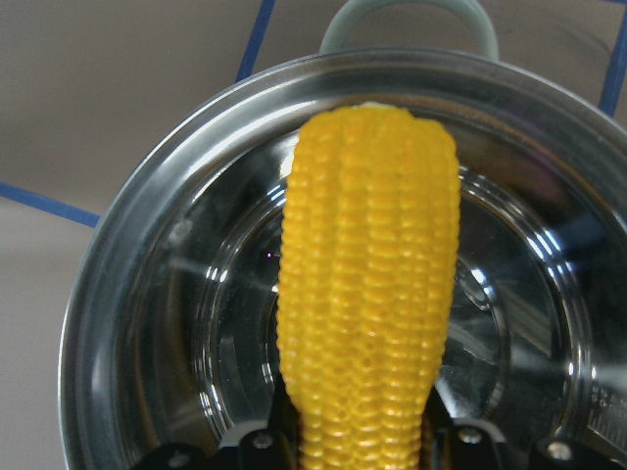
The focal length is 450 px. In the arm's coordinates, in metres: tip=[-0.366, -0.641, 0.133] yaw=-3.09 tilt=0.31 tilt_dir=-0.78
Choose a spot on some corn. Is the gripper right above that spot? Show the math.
Corn: at (368, 249)
Spot straight below the gripper: (351, 399)
Error right in the image ~ 0.011 m
Error up in the image ~ 0.050 m
Image right, in the arm's axes = (cos(yaw), sin(yaw)) = (cos(-3.09), sin(-3.09)) = (-0.999, -0.052)
Image up, in the arm's axes = (-sin(yaw), cos(yaw)) = (0.052, -0.999)
Move = error right * image right + error up * image up = 0.011 * (-0.999, -0.052) + 0.050 * (0.052, -0.999) = (-0.008, -0.051) m
Goal = tip + move = (-0.366, -0.641) + (-0.008, -0.051) = (-0.374, -0.692) m
Length of the move = sqrt((-0.008)**2 + (-0.051)**2) = 0.052 m
Lined up (within 0.02 m)? 0.052 >= 0.02, so no
